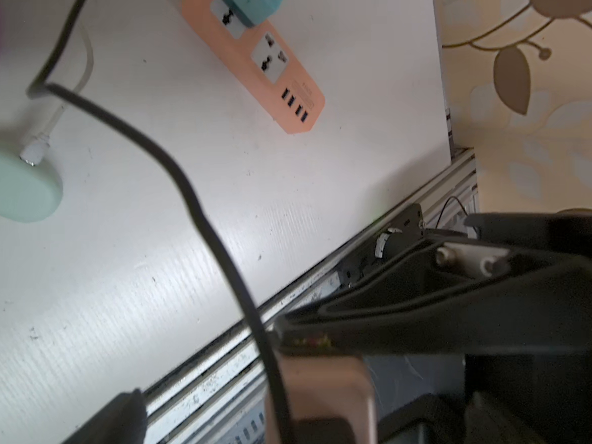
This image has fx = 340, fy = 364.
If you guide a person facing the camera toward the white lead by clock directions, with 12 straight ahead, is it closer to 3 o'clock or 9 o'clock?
3 o'clock
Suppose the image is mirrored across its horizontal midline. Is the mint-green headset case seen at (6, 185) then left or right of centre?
left
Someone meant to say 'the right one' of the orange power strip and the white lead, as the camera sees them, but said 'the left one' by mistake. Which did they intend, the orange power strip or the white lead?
the orange power strip
